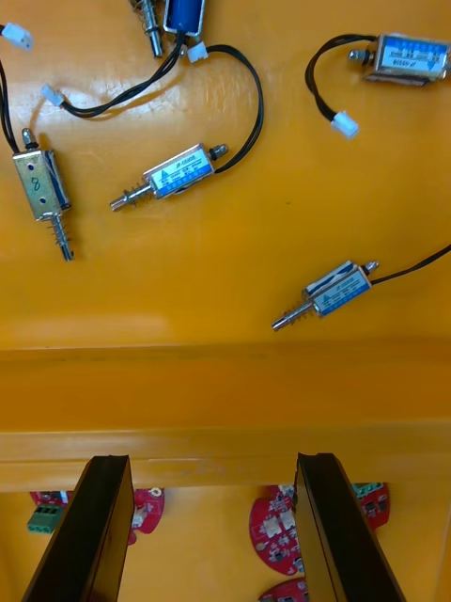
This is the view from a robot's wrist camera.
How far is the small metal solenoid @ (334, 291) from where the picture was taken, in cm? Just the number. 18.0
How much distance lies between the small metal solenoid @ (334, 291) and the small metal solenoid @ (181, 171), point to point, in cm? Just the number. 9.2
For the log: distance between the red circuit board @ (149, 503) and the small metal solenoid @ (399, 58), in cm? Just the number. 25.8
